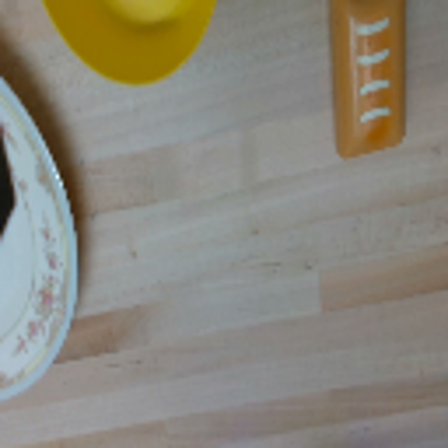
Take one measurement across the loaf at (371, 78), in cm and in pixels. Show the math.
Actual span ≈ 4.7 cm
Endpoints: (334, 78), (404, 78)
Span in pixels = 404 − 334 = 70 px
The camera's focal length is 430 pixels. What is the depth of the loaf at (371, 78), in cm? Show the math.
Distance = focal length × actual span / span in pixels = 430 × 4.7 / 70 = 28.9 cm
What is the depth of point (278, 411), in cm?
45.2
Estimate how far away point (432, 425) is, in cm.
45.7
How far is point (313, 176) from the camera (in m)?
0.36
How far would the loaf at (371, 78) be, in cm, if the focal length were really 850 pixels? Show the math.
Distance = focal length × actual span / span in pixels = 850 × 4.7 / 70 = 57.1 cm
